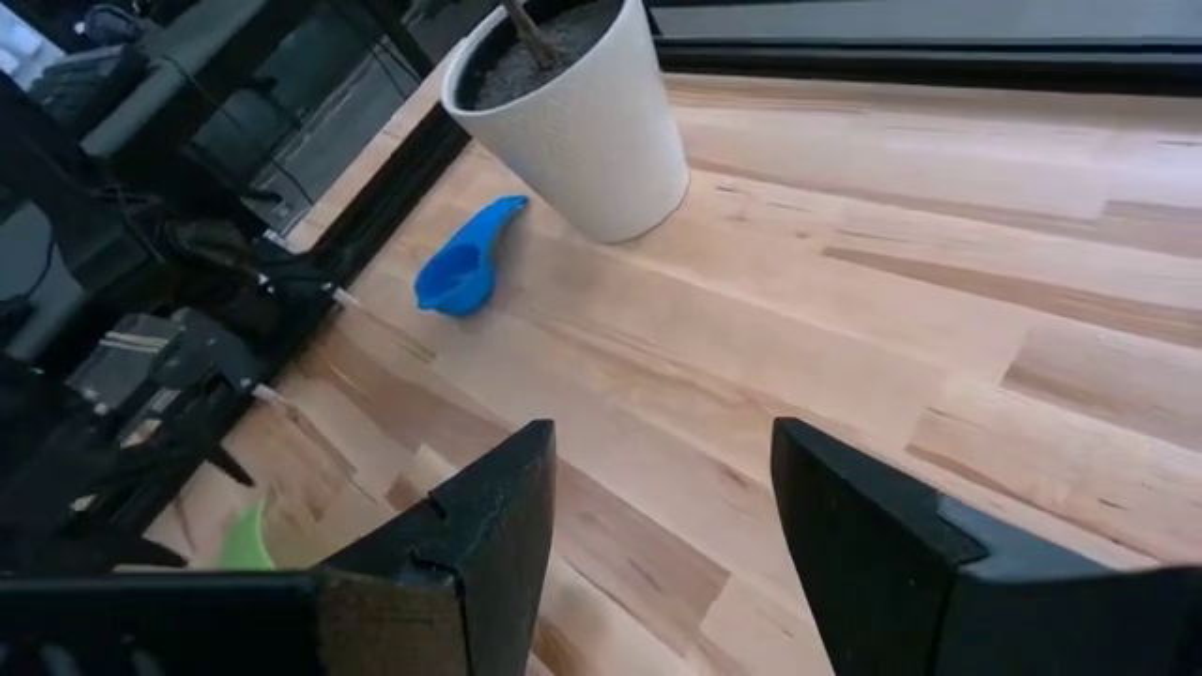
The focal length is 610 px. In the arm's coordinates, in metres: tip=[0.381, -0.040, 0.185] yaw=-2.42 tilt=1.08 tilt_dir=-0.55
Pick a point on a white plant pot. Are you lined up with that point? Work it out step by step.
White plant pot: at (586, 138)
Going straight down, the gripper lands at: (867, 638)
Error right in the picture ~ -0.075 m
Error up in the picture ~ 0.250 m
Picture right, in the arm's axes = (cos(yaw), sin(yaw)) = (cos(-2.42), sin(-2.42)) = (-0.751, -0.661)
Picture up, in the arm's axes = (-sin(yaw), cos(yaw)) = (0.661, -0.751)
Move = error right * picture right + error up * picture up = -0.075 * (-0.751, -0.661) + 0.250 * (0.661, -0.751) = (0.222, -0.138) m
Target = tip + move = (0.381, -0.040) + (0.222, -0.138) = (0.603, -0.178) m
Distance to move = sqrt(0.222**2 + (-0.138)**2) = 0.261 m
Lined up (within 0.02 m)? 0.261 >= 0.02, so no
